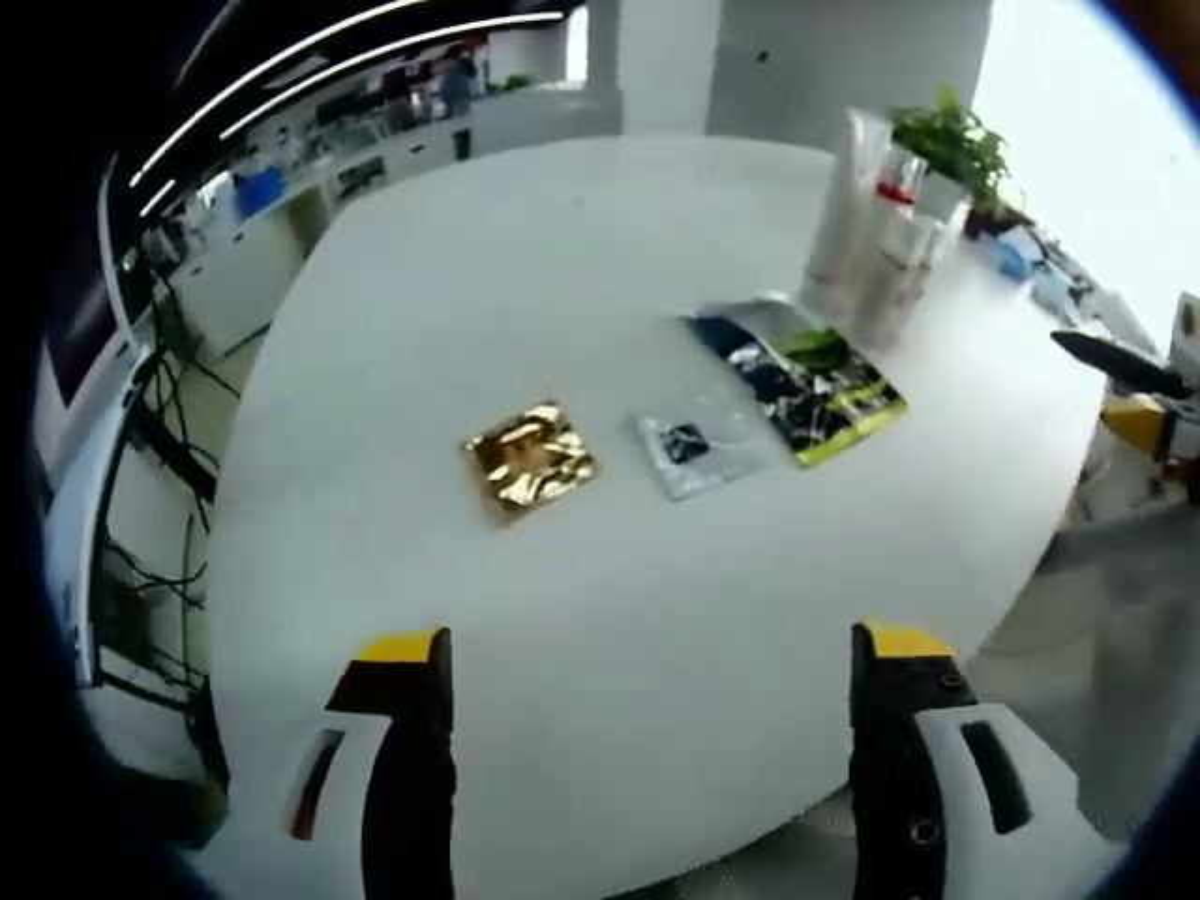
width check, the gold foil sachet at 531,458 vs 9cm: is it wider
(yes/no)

no

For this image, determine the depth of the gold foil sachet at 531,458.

8.5in

